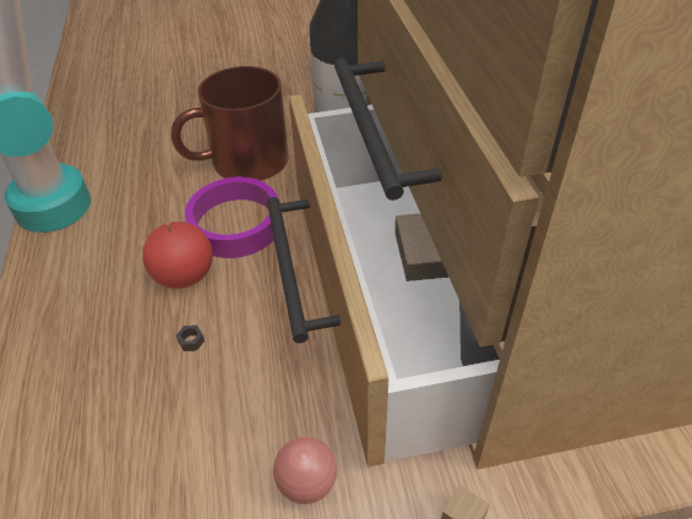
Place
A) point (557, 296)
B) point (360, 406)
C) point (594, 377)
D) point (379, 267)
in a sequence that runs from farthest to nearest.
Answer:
point (379, 267) > point (360, 406) > point (594, 377) > point (557, 296)

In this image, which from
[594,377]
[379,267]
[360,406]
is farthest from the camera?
[379,267]

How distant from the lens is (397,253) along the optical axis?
0.57 metres

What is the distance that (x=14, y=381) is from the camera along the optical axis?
19.44 inches

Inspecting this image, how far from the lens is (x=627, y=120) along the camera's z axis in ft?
0.77

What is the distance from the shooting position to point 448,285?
539mm

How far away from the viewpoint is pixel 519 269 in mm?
307

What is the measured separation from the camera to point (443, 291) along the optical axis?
53.4 cm

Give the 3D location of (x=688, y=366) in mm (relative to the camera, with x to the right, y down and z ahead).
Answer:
(213, 66, 390)

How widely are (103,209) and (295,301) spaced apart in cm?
29.2

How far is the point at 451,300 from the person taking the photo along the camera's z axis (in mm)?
528

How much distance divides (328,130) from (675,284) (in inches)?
13.60

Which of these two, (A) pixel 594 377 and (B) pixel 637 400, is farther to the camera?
(B) pixel 637 400

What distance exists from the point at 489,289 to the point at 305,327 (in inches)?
6.40

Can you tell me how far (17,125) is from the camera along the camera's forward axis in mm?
533

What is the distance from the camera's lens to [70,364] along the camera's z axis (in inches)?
19.85

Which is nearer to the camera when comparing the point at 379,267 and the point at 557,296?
the point at 557,296

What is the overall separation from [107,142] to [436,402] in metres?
0.52

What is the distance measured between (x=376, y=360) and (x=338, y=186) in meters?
0.30

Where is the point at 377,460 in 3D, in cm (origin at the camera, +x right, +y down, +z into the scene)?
(2.2, 13.7, 42.4)

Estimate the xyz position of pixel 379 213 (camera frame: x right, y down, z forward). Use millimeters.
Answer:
(32, -45, 605)

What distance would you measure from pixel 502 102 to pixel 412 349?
26.8cm
